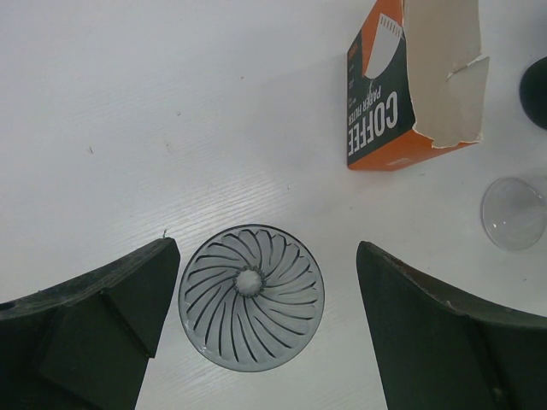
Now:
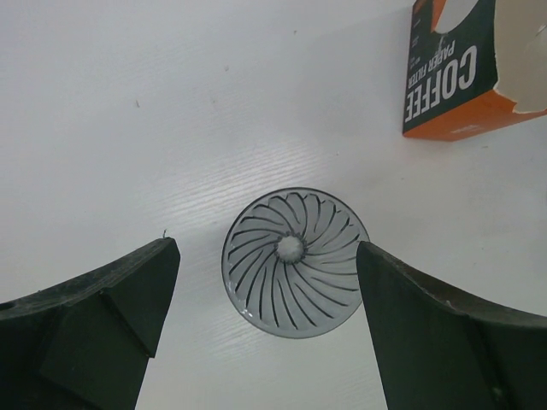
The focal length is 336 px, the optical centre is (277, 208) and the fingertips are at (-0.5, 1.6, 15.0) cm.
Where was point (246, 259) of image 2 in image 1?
[204, 296]
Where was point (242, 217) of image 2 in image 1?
[197, 256]
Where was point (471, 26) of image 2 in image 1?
[391, 74]
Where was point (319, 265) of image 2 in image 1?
[276, 296]
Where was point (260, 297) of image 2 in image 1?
[219, 333]
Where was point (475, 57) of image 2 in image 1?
[396, 101]
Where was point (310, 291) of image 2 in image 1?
[269, 323]
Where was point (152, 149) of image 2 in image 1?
[107, 193]
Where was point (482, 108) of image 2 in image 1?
[407, 145]
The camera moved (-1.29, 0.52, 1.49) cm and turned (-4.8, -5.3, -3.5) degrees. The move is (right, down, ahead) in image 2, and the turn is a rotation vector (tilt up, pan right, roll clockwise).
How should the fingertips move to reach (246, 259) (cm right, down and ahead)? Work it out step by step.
In image 1: (204, 296)
Lens distortion: small, but the point shifts too little to triangulate reliably
Estimated depth ~ 26.1 cm
Right of the camera = (x - centre x) * depth / focal length = (246 - 277) * 26.1 / 336 = -2.4 cm
Down from the camera = (y - centre y) * depth / focal length = (259 - 208) * 26.1 / 336 = 4.0 cm
From the fingertips = (right, down, depth) - fingertips = (-2.4, 4.0, 26.1) - (-0.5, 1.6, 15.0) = (-1.9, 2.4, 11.1) cm
Between the fingers? no
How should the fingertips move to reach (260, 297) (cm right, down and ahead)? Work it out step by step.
In image 1: (219, 333)
Lens distortion: small
With the camera's turn undone = (219, 333) rotated by (4.8, 5.3, 3.5) degrees = (245, 298)
Parallax in x = 245 - 260 = -15 px
Pixels from centre = 245 - 277 = -32 px
Depth = (focal length * move right - pixels from centre * move ahead) / parallax = (336 * (-1.29) - (-32) * 1.49) / (-15) = (-433.44 - (-47.68)) / (-15) = -385.76 / (-15) = 25.7 cm
Right of the camera = (x - centre x) * depth / focal length = (260 - 277) * 25.7 / 336 = -1.3 cm
Down from the camera = (y - centre y) * depth / focal length = (297 - 208) * 25.7 / 336 = 6.8 cm
From the fingertips = (right, down, depth) - fingertips = (-1.3, 6.8, 25.7) - (-0.5, 1.6, 15.0) = (-0.8, 5.2, 10.7) cm
Between the fingers? no
